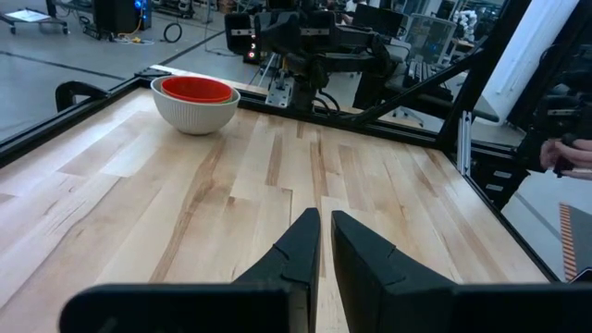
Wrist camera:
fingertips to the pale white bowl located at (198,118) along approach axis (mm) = 388
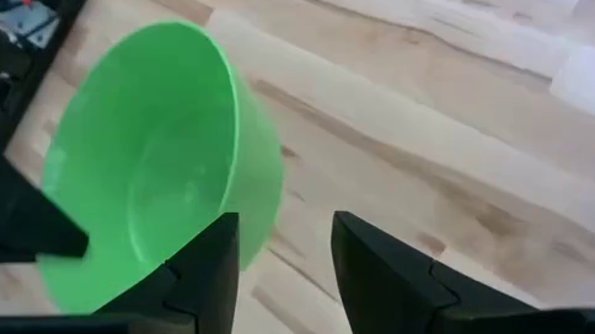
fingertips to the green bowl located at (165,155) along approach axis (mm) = 93
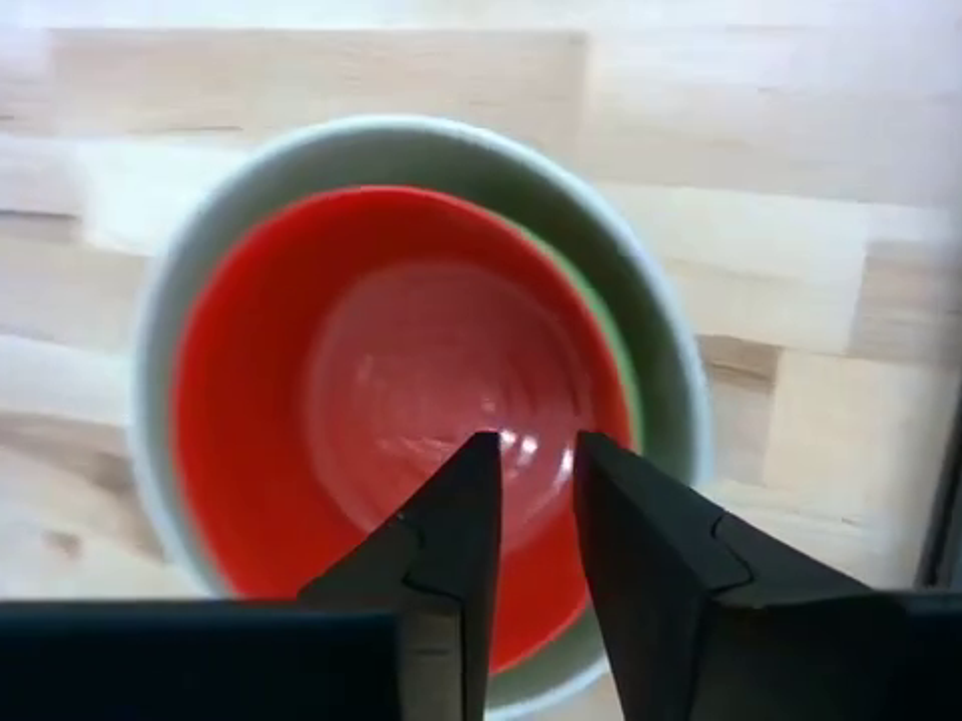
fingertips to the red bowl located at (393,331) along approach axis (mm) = 77
